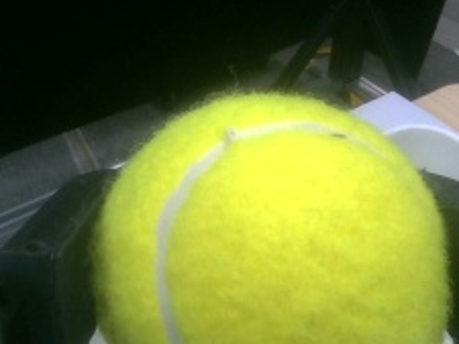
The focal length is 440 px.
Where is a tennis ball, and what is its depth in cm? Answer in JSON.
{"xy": [272, 271], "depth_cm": 6.1}
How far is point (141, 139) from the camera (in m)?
1.335
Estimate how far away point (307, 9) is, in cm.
130.3
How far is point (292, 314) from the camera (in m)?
0.062
